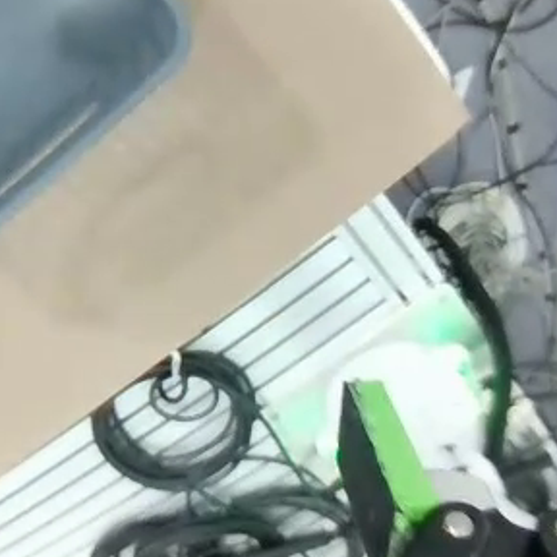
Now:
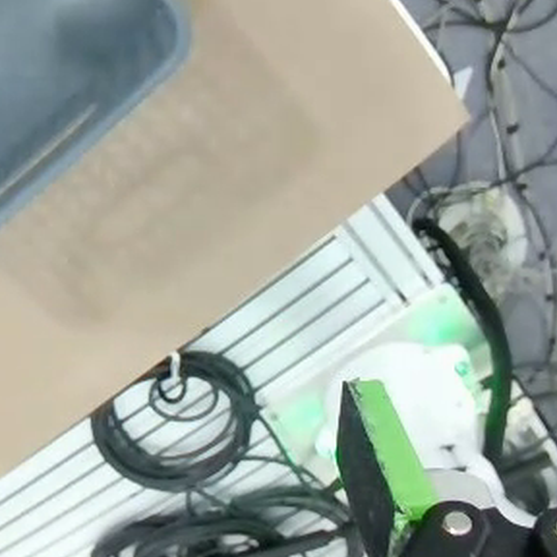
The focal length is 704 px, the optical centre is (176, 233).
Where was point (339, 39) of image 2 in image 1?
[339, 39]
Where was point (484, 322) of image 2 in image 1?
[485, 321]
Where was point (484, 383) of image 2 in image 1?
[484, 383]
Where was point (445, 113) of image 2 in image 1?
[445, 112]
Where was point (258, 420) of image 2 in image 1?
[258, 420]
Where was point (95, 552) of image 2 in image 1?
[96, 551]
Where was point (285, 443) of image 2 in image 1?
[285, 443]
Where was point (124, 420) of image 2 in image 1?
[125, 420]
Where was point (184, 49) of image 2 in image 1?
[185, 48]
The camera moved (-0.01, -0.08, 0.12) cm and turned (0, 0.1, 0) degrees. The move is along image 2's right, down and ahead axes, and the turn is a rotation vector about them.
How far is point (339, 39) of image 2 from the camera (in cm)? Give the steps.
Same point in image 1: (339, 39)
Lens distortion: too large to triangulate
Estimated depth: about 43.0 cm
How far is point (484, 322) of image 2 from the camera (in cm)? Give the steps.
Same point in image 1: (485, 321)
Lens distortion: too large to triangulate
Estimated depth: about 66.8 cm
